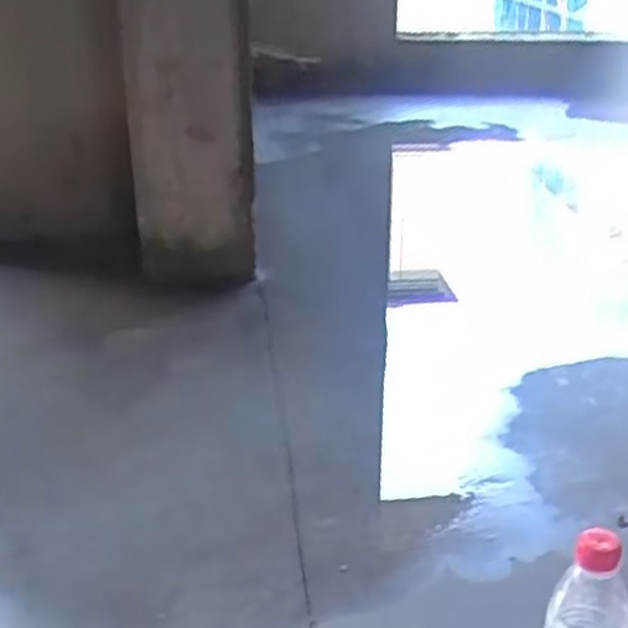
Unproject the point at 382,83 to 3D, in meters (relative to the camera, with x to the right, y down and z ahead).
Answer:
(0.204, -0.677, 2.709)

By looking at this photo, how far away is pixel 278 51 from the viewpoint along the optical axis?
1.911m

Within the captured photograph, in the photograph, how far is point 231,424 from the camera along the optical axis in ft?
4.131

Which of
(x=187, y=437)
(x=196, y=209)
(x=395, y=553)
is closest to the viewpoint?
(x=395, y=553)

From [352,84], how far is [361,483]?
1.742m

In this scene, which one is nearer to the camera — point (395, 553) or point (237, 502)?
point (395, 553)

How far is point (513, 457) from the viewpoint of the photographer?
1165 mm

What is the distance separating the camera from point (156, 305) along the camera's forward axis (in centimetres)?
161.3

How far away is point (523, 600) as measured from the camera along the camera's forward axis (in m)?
0.908

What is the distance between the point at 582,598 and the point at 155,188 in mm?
1100

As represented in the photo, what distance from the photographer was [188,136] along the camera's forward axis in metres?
1.549

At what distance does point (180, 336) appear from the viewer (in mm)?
1506

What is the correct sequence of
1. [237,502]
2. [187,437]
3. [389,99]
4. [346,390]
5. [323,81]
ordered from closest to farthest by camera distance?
1. [237,502]
2. [187,437]
3. [346,390]
4. [323,81]
5. [389,99]

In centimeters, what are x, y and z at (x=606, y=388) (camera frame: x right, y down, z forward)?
(44.6, 11.3, 134.0)

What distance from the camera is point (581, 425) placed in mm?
1240

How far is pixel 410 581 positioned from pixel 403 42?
206.0 centimetres

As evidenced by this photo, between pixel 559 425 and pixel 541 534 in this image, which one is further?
pixel 559 425

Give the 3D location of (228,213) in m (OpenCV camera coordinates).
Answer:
(-0.160, -0.187, 1.727)

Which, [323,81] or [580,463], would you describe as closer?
[580,463]

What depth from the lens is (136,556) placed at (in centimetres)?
99.1

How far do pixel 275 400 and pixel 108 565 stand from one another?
40.3 cm

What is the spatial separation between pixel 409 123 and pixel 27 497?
207.8 centimetres

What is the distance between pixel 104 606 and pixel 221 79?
901 millimetres
